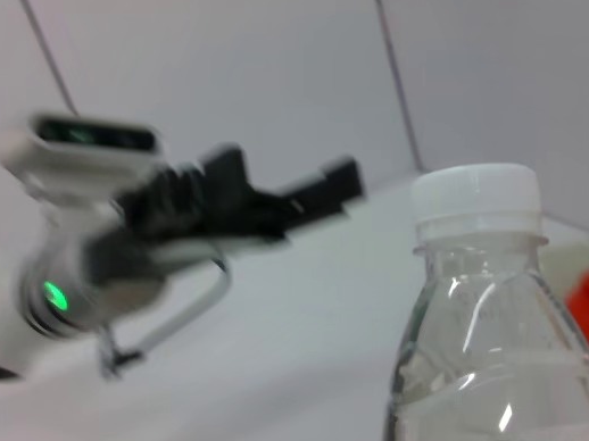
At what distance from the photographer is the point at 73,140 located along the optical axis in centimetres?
38.9

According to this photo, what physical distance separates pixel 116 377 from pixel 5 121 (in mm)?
319

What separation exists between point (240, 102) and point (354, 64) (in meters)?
0.161

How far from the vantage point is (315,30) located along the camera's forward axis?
0.872 metres

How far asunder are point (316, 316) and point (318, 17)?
0.403m

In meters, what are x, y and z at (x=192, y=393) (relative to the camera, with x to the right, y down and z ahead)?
(-0.089, 0.152, 0.612)

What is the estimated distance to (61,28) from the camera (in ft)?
2.541

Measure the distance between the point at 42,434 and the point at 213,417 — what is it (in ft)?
0.545

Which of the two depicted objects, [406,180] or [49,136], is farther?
[406,180]

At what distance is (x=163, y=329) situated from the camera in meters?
0.735

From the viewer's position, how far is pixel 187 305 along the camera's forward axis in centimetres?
77.0

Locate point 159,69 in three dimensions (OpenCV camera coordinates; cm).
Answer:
(-15.9, -17.8, 82.3)

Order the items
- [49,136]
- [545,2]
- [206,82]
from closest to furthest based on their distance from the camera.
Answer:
[49,136] → [545,2] → [206,82]

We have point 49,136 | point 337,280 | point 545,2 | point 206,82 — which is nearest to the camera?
point 49,136

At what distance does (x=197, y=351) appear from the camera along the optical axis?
676mm

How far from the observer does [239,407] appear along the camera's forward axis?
1.879 ft

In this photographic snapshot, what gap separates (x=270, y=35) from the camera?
0.855 meters

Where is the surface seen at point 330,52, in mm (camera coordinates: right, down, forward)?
(46, -217, 888)

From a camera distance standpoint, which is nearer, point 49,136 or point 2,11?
point 49,136

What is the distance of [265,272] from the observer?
31.13 inches

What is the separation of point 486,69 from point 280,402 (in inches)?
15.98

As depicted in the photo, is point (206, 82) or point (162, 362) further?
point (206, 82)

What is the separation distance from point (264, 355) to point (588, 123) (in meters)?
0.362
